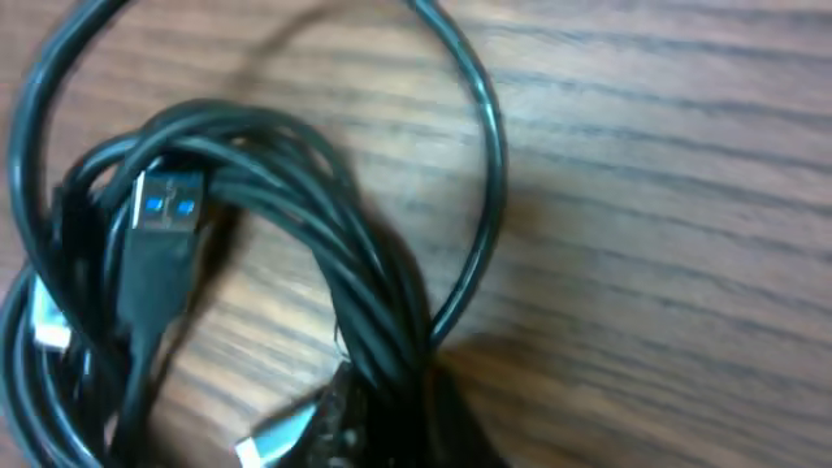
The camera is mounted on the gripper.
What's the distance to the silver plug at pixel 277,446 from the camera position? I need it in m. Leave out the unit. 0.110
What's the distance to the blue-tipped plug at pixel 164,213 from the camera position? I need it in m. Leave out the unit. 0.098
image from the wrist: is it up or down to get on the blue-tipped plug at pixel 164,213 up
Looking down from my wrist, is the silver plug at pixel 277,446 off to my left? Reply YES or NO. YES
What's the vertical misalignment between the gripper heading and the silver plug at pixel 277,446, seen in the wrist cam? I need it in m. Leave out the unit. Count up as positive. -0.026
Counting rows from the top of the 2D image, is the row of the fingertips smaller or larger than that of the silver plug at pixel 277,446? smaller
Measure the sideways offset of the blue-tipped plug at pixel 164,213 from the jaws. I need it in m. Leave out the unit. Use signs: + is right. -0.058
